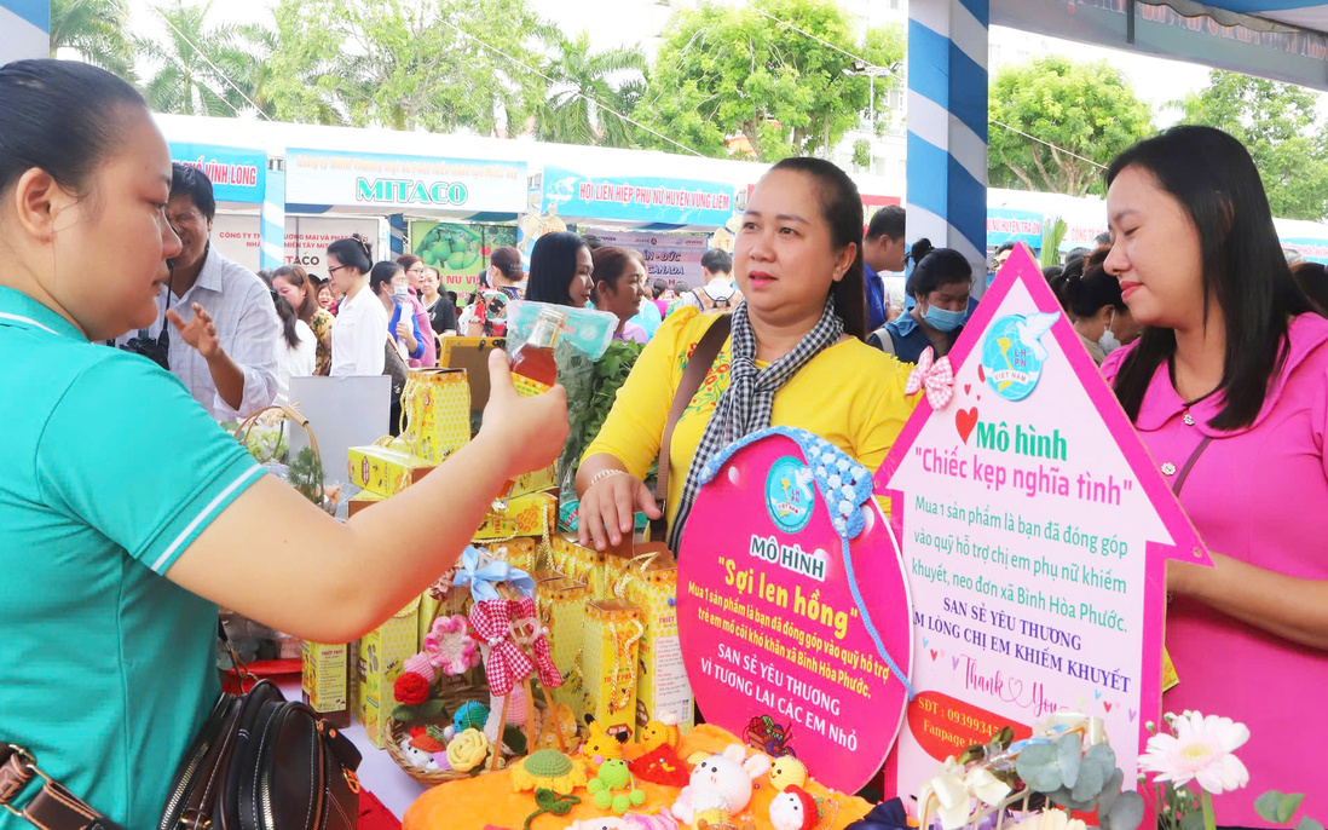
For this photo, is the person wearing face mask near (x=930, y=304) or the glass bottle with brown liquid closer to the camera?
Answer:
the glass bottle with brown liquid
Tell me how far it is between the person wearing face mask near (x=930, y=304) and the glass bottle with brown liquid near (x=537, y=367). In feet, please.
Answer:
7.5ft
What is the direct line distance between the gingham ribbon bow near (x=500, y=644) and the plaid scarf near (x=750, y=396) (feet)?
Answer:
1.4ft
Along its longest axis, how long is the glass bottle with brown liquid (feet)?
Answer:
0.7ft
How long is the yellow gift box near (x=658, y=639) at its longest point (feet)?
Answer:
0.7ft
